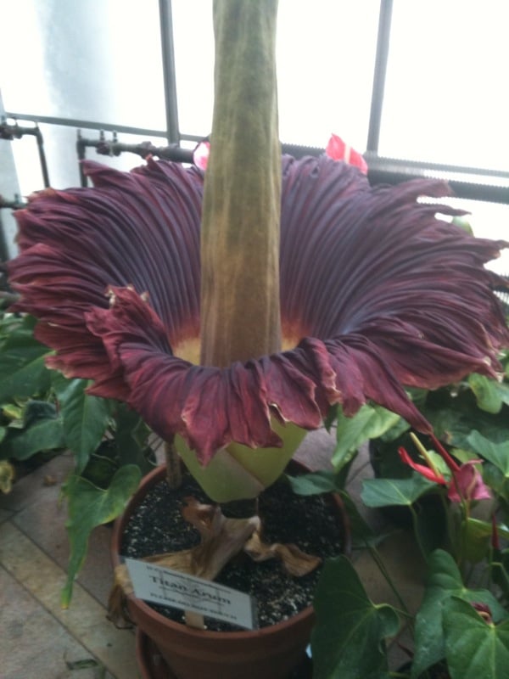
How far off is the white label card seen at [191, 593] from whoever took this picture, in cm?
132.7 cm

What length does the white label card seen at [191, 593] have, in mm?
200 mm

